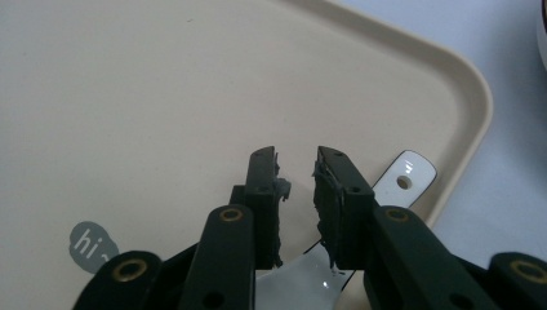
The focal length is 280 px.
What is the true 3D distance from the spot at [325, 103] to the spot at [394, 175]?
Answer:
Roughly 5.1 centimeters.
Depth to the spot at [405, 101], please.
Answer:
Roughly 14.5 centimeters.
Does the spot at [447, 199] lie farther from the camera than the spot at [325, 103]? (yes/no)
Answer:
No.
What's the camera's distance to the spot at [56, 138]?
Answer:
Roughly 16.3 centimeters.
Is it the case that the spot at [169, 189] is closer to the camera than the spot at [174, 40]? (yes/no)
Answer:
Yes.
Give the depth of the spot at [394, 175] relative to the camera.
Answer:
Roughly 12.4 centimeters.
